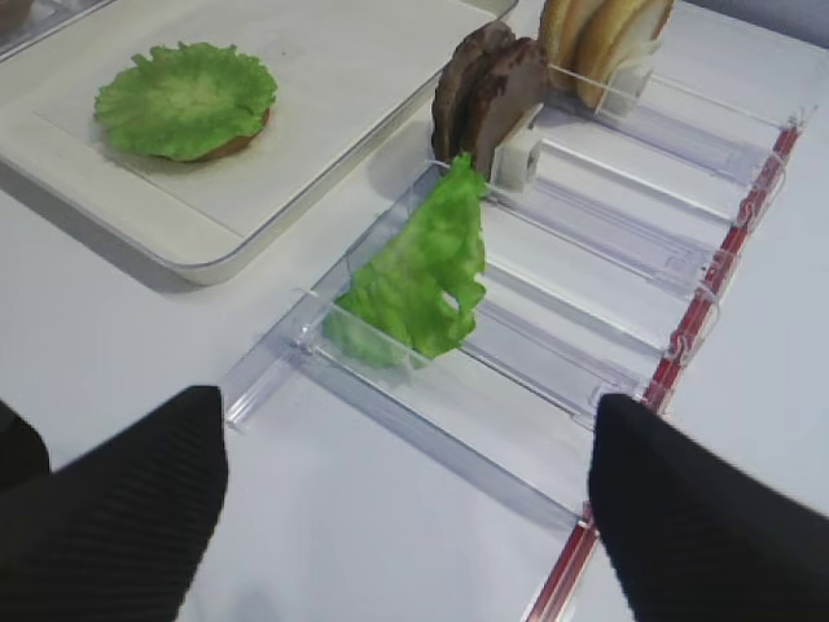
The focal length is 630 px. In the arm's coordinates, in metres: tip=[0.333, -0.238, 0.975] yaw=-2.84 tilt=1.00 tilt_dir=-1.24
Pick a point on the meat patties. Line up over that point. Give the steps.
Meat patties: at (490, 93)
Spot straight below the gripper: (431, 596)
Offset right in the image ≈ 0.034 m
Offset up in the image ≈ 0.227 m
Image right, in the arm's axes = (cos(yaw), sin(yaw)) = (cos(-2.84), sin(-2.84)) = (-0.955, -0.297)
Image up, in the arm's axes = (-sin(yaw), cos(yaw)) = (0.297, -0.955)
Move = offset right × image right + offset up × image up = 0.034 × (-0.955, -0.297) + 0.227 × (0.297, -0.955) = (0.035, -0.227) m
Goal = tip + move = (0.333, -0.238) + (0.035, -0.227) = (0.368, -0.465) m
Length of the move = √(0.035² + (-0.227)²) = 0.230 m
Lined up already (within 0.02 m)? 0.230 ≥ 0.02, so no
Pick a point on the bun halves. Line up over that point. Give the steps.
Bun halves: at (602, 33)
Spot straight below the gripper: (431, 596)
Offset right in the image ≈ 0.108 m
Offset up in the image ≈ 0.303 m
Image right, in the arm's axes = (cos(yaw), sin(yaw)) = (cos(-2.84), sin(-2.84)) = (-0.955, -0.297)
Image up, in the arm's axes = (-sin(yaw), cos(yaw)) = (0.297, -0.955)
Move = offset right × image right + offset up × image up = 0.108 × (-0.955, -0.297) + 0.303 × (0.297, -0.955) = (-0.013, -0.321) m
Goal = tip + move = (0.333, -0.238) + (-0.013, -0.321) = (0.320, -0.559) m
Length of the move = √((-0.013)² + (-0.321)²) = 0.321 m
Lined up already (within 0.02 m)? 0.321 ≥ 0.02, so no
